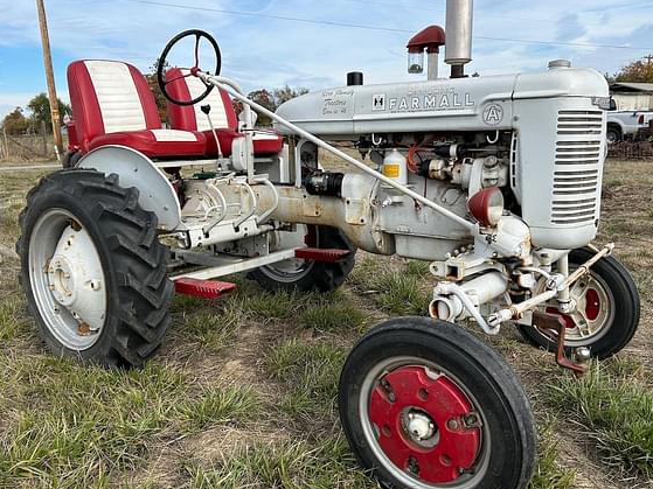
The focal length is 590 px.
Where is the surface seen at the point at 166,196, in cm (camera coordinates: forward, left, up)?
(316, 86, 26)

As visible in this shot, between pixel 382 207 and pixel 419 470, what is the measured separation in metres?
1.31

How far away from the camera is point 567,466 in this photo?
231 cm

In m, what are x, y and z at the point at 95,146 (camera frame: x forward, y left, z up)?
(3.55, 1.40, 0.59)

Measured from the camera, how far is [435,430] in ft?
6.69

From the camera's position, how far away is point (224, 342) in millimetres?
3455

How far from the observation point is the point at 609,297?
123 inches

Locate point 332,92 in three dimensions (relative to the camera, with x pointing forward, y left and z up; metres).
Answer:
(3.03, -0.03, 0.78)

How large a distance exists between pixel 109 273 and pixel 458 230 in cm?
165

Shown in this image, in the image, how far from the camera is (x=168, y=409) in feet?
8.60

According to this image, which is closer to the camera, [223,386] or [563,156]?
[563,156]

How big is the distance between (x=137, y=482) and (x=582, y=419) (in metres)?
1.84

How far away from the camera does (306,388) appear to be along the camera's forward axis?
2.83m

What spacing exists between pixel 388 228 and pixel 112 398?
1.51 m

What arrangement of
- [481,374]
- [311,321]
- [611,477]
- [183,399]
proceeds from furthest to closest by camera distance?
[311,321]
[183,399]
[611,477]
[481,374]

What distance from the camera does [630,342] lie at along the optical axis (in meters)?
3.44

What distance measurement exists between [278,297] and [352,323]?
632 millimetres

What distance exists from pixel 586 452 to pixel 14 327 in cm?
312

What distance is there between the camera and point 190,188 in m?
3.65

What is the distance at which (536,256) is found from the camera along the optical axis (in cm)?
260

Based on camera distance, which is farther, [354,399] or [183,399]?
[183,399]

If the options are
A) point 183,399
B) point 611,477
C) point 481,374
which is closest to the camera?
point 481,374
